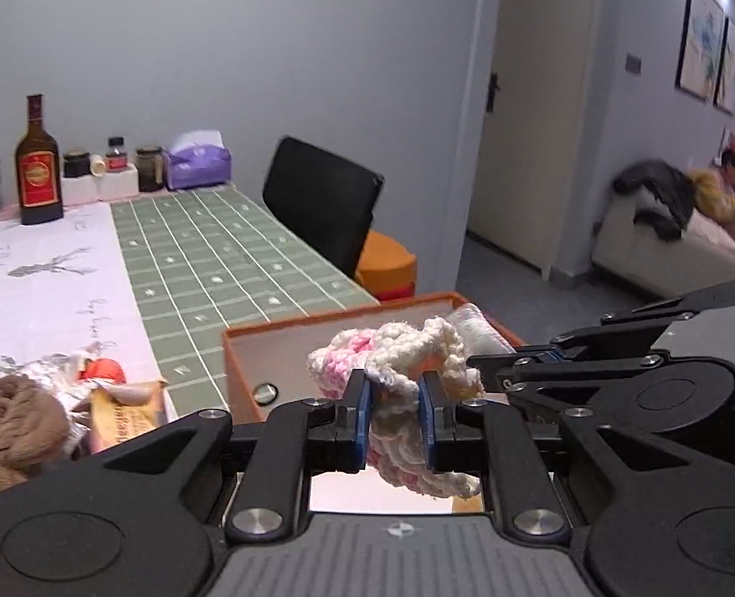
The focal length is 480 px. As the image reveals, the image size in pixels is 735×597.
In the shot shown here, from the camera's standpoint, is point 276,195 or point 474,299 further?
point 474,299

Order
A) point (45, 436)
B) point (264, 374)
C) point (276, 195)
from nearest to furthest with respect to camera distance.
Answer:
point (45, 436) < point (264, 374) < point (276, 195)

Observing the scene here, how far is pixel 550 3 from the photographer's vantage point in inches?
85.19

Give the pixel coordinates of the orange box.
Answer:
(346,317)

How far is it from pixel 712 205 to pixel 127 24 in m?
3.030

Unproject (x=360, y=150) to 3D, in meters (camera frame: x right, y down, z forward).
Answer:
(-0.023, -0.427, 1.350)

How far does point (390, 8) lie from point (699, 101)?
2767 millimetres

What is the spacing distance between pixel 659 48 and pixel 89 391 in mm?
2992

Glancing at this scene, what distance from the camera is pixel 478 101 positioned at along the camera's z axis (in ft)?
4.916

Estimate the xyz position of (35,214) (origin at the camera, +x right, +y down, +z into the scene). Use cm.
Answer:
(-65.7, -15.1, 76.9)

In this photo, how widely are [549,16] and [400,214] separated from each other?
1.687 meters

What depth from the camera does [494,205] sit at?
113.80 inches

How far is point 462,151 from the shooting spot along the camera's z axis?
1.561 m

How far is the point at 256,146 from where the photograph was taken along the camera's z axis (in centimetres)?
116.7

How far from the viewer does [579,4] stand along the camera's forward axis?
2.006 metres

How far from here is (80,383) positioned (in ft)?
1.190

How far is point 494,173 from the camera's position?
2.829 meters

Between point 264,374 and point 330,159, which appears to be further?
point 330,159
